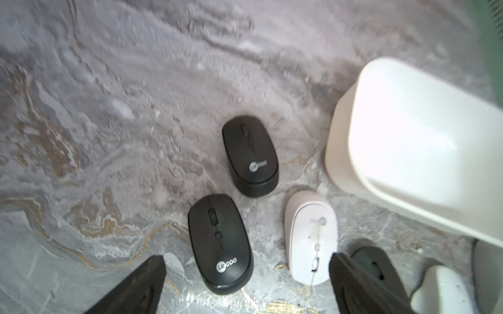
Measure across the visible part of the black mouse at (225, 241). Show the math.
Actual size ≈ 5.4 cm
Edges: (193, 251), (247, 236)
Size in the image = √((247 - 193)² + (251 - 236)²) = 56 px
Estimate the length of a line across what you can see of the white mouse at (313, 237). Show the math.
Actual size ≈ 5.8 cm
Edges: (285, 239), (337, 237)
Size in the image = √((337 - 285)² + (239 - 237)²) = 52 px
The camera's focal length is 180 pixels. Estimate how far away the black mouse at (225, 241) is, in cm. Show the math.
Distance = focal length · actual size / size in the image = 180 · 5.4 / 56 = 17.4 cm
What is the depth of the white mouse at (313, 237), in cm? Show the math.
Distance = focal length · actual size / size in the image = 180 · 5.8 / 52 = 20.1 cm
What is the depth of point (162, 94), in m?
0.225
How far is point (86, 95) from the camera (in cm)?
21.0
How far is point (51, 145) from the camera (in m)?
0.193
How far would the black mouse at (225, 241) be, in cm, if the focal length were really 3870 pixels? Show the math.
Distance = focal length · actual size / size in the image = 3870 · 5.4 / 56 = 373.2 cm
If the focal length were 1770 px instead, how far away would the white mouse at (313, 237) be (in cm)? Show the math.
Distance = focal length · actual size / size in the image = 1770 · 5.8 / 52 = 197.4 cm
